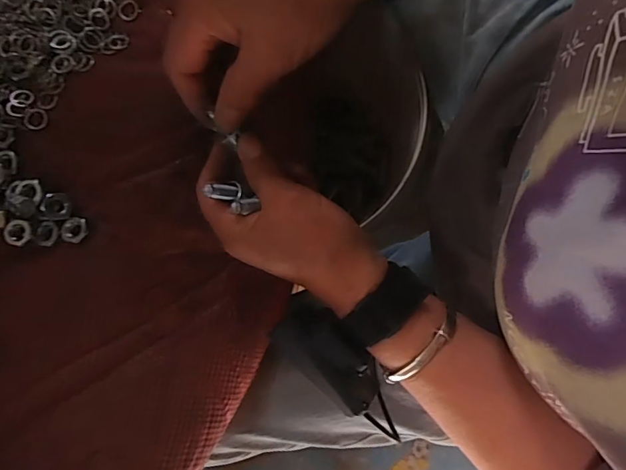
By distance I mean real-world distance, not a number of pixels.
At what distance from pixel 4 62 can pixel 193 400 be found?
0.827ft

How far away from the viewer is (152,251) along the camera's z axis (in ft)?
0.946

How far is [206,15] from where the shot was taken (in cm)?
21.6

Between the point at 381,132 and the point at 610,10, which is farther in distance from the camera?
the point at 381,132

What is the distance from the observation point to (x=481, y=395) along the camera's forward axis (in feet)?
0.813

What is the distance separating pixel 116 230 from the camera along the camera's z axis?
282 mm

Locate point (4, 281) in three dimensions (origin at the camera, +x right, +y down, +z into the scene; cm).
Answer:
(-18.5, 2.8, 27.0)

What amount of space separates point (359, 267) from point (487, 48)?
0.830ft

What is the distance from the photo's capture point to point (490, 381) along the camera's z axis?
0.818ft

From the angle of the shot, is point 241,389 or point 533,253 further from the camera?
point 241,389

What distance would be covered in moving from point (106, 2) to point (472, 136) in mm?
271

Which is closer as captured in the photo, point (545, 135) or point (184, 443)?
point (545, 135)

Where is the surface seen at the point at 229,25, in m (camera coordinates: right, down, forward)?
(-0.041, -0.104, 0.223)

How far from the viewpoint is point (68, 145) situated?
28.6 cm

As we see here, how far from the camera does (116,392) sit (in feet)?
0.870

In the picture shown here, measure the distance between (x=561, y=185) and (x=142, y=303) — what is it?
0.803 ft

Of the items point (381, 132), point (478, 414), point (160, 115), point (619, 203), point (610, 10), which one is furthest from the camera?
point (381, 132)

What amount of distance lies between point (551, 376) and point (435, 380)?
0.230 ft

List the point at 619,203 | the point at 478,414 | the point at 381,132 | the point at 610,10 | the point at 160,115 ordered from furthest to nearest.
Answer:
the point at 381,132, the point at 160,115, the point at 478,414, the point at 610,10, the point at 619,203

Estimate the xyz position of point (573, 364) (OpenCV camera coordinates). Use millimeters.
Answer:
(108, 54, 186)

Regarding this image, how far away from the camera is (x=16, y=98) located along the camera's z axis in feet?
0.956

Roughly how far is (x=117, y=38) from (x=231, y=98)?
114mm

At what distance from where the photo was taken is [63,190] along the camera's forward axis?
0.919 feet
